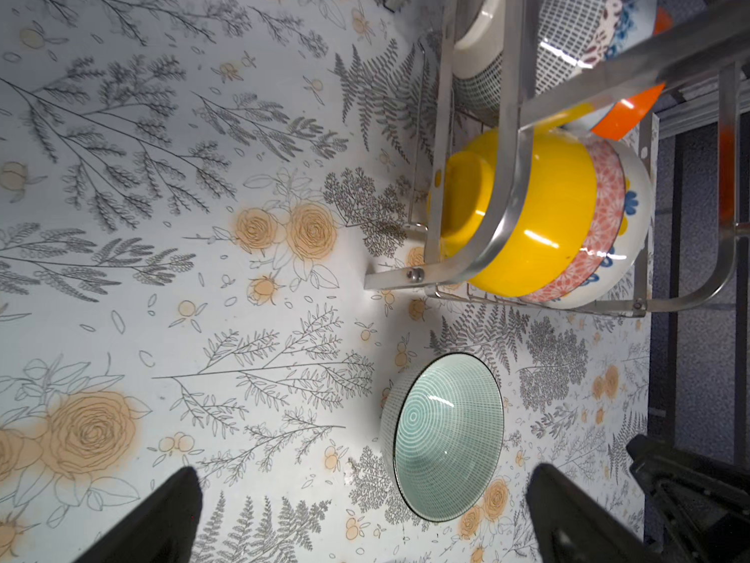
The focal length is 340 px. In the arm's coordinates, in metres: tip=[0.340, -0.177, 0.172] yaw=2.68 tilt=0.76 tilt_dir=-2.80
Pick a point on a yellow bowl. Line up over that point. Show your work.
Yellow bowl: at (537, 209)
Where the gripper would land: (232, 381)
Error right in the picture ≈ 0.133 m
Error up in the picture ≈ 0.095 m
Picture right, in the arm's axes = (cos(yaw), sin(yaw)) = (cos(2.68), sin(2.68)) = (-0.895, 0.445)
Picture up, in the arm's axes = (-sin(yaw), cos(yaw)) = (-0.445, -0.895)
Move = error right × picture right + error up × picture up = 0.133 × (-0.895, 0.445) + 0.095 × (-0.445, -0.895) = (-0.161, -0.026) m
Goal = tip + move = (0.340, -0.177) + (-0.161, -0.026) = (0.179, -0.203) m
Length of the move = √((-0.161)² + (-0.026)²) = 0.163 m
Lined up before moving (within 0.02 m)? 0.163 ≥ 0.02, so no
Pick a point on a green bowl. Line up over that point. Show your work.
Green bowl: at (448, 438)
Where the gripper would land: (232, 381)
Error right in the picture ≈ 0.187 m
Error up in the picture ≈ -0.069 m
Picture right, in the arm's axes = (cos(yaw), sin(yaw)) = (cos(2.68), sin(2.68)) = (-0.895, 0.445)
Picture up, in the arm's axes = (-sin(yaw), cos(yaw)) = (-0.445, -0.895)
Move = error right × picture right + error up × picture up = 0.187 × (-0.895, 0.445) + (-0.069) × (-0.445, -0.895) = (-0.137, 0.145) m
Goal = tip + move = (0.340, -0.177) + (-0.137, 0.145) = (0.203, -0.032) m
Length of the move = √((-0.137)² + 0.145²) = 0.199 m
Lined up before moving (within 0.02 m)? 0.199 ≥ 0.02, so no
